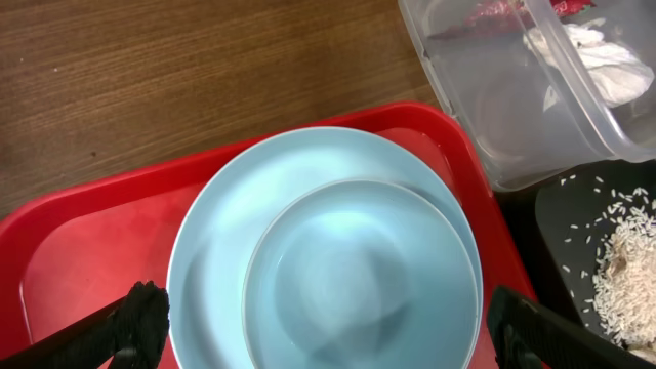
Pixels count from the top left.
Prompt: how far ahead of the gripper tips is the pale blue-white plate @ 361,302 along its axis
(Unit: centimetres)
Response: 8

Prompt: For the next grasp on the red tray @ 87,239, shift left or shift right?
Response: left

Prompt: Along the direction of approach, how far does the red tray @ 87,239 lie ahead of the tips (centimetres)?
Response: 8

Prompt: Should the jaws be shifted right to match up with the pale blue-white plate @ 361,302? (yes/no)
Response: Yes.

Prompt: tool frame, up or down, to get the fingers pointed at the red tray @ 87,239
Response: down

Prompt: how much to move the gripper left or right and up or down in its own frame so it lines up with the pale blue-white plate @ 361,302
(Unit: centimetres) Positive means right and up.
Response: (2, -8)

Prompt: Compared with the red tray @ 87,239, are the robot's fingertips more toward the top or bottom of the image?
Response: Bottom.

